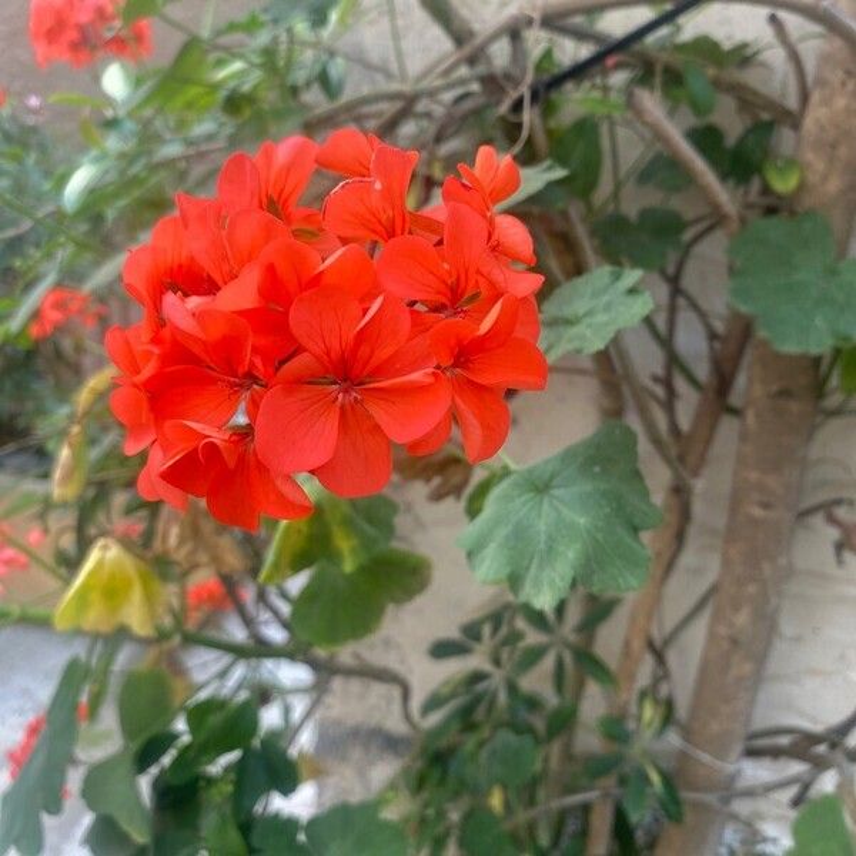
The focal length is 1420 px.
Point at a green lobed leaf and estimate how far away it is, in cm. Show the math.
Pixel: (567, 522)
Endpoints: (478, 578), (641, 477)
Apparent size = √((641 - 478)² + (578 - 477)²) = 192 px
Real size ≈ 5.2 cm
Depth = focal length · real size / apparent size = 1420 · 5.2 / 192 = 38.5 cm
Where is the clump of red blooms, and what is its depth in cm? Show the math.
Pixel: (324, 325)
Endpoints: (119, 420), (530, 236)
Apparent size = √((530 - 119)² + (420 - 236)²) = 450 px
Real size ≈ 9.0 cm
Depth = focal length · real size / apparent size = 1420 · 9.0 / 450 = 28.4 cm
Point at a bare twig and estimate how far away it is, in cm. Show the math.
Pixel: (685, 156)
Endpoints: (632, 89), (739, 227)
Apparent size = √((739 - 632)² + (227 - 89)²) = 175 px
Real size ≈ 5.7 cm
Depth = focal length · real size / apparent size = 1420 · 5.7 / 175 = 46.3 cm
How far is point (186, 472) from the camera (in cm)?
28.4
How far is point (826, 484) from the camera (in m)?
0.534
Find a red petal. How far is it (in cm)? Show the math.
Pixel: (465, 247)
Endpoints: (464, 206), (467, 294)
Apparent size = √((467 - 464)² + (294 - 206)²) = 88 px
Real size ≈ 1.8 cm
Depth = focal length · real size / apparent size = 1420 · 1.8 / 88 = 29.0 cm
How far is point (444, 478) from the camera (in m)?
0.524
